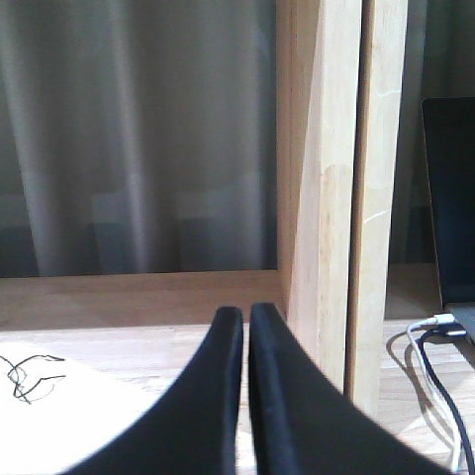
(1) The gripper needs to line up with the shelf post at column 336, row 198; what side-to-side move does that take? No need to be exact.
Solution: 0.05 meters right
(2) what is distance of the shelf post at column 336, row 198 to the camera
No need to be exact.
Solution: Approx. 0.26 meters
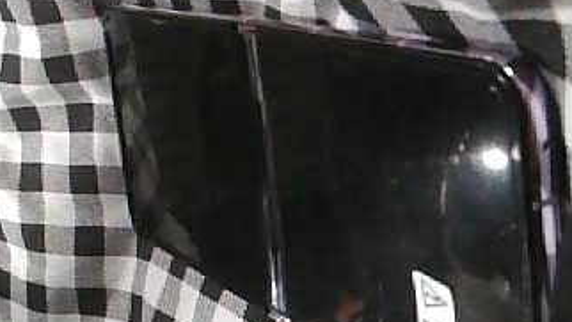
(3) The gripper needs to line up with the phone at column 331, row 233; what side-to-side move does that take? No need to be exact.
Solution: 0.01 meters right
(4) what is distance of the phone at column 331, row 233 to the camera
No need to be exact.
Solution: Approx. 0.18 meters
